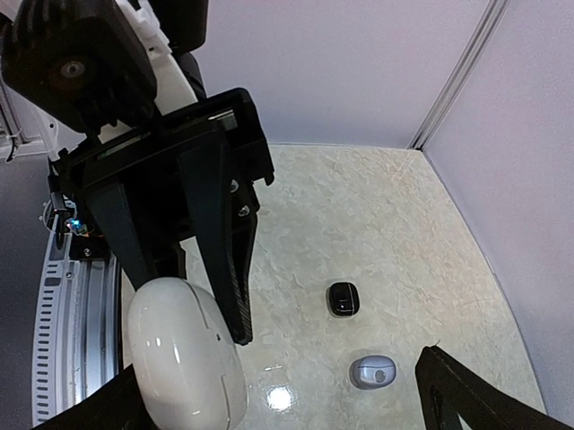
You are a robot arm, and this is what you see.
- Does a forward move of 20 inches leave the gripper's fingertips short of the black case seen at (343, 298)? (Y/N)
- N.
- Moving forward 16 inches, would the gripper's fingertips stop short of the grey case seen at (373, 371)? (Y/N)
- N.
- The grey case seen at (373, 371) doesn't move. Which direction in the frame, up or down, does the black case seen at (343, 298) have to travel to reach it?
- Down.
